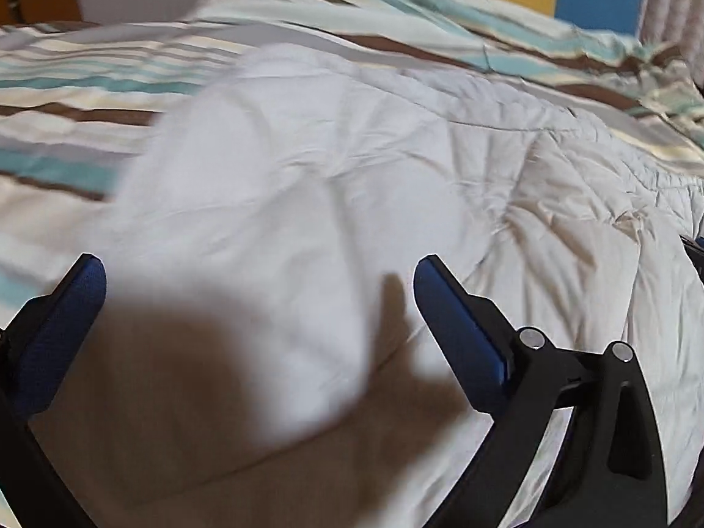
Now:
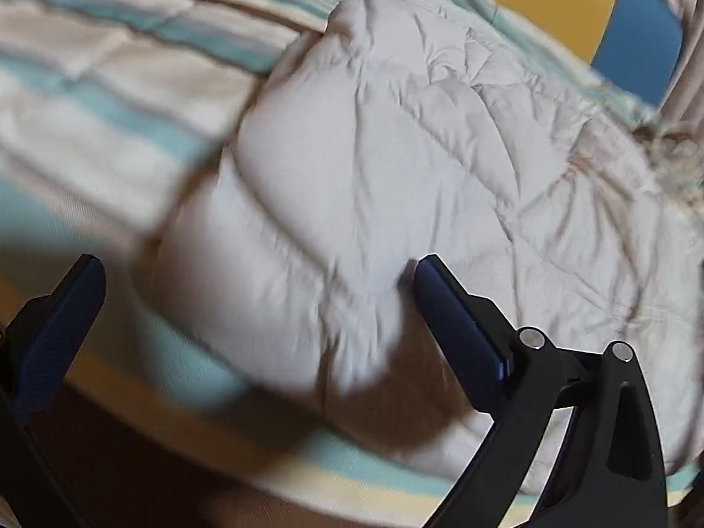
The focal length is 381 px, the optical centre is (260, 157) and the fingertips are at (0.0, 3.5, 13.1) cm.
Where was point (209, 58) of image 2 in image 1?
[77, 196]
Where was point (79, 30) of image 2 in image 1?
out of view
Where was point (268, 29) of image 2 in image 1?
[140, 134]
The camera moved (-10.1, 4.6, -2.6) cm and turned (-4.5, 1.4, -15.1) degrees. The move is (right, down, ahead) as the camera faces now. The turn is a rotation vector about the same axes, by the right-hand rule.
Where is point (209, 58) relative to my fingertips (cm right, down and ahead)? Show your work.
Match in image 1: (77, 196)
Lens distortion: too large to triangulate
Depth ≈ 27.6 cm
Right of the camera ≈ -3.8 cm
Down from the camera ≈ -7.4 cm
From the fingertips = (right, down, depth) - fingertips = (-3.8, -7.4, 27.6) - (0.0, 3.5, 13.1) = (-3.8, -10.9, 14.5) cm
Is that point where the fingertips would close? no
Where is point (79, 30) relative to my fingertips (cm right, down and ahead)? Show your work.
Match in image 1: out of view, so can't triangulate
Depth ≈ 27.7 cm
Right of the camera ≈ -15.0 cm
Down from the camera ≈ -10.5 cm
From the fingertips = (right, down, depth) - fingertips = (-15.0, -10.5, 27.7) - (0.0, 3.5, 13.1) = (-15.0, -14.0, 14.6) cm
Is that point where the fingertips would close? no
